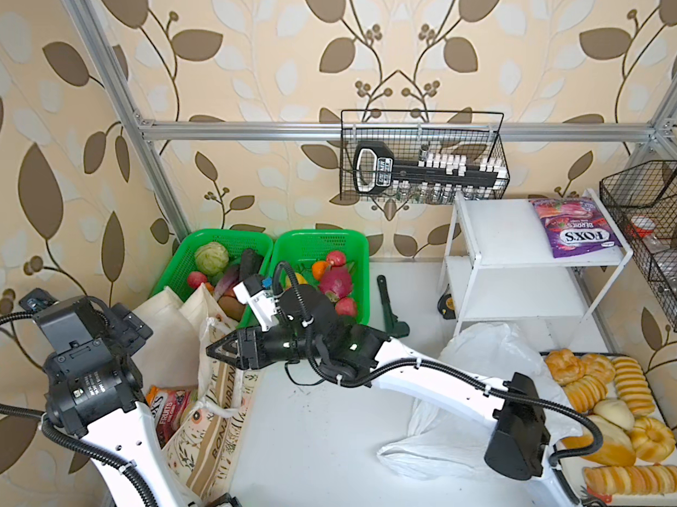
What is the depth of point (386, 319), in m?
1.076
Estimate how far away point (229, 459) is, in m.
0.846
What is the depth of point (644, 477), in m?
0.796
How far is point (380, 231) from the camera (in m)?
1.185
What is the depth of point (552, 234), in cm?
79.1
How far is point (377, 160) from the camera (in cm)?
83.3
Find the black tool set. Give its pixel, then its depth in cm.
(375, 168), 84.9 cm
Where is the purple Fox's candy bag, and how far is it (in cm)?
(575, 226), 78.8 cm
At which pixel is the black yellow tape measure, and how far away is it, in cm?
(444, 309), 107.3 cm
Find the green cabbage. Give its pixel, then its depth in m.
(211, 258), 1.119 m
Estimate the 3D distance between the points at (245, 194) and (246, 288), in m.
0.539
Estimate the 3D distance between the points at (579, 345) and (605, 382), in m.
0.130
